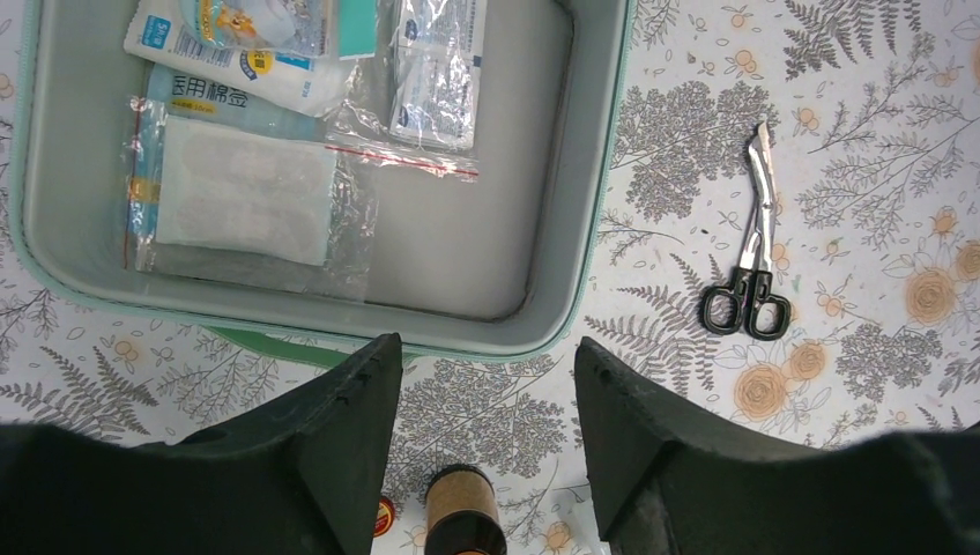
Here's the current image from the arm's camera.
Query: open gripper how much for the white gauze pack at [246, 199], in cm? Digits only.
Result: 6
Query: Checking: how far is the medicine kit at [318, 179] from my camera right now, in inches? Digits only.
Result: 11
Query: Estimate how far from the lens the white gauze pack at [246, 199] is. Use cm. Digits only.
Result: 27
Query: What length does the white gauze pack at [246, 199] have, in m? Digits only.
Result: 0.09
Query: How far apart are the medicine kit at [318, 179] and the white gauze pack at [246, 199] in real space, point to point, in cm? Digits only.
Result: 4
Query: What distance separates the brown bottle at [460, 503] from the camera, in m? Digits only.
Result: 0.28
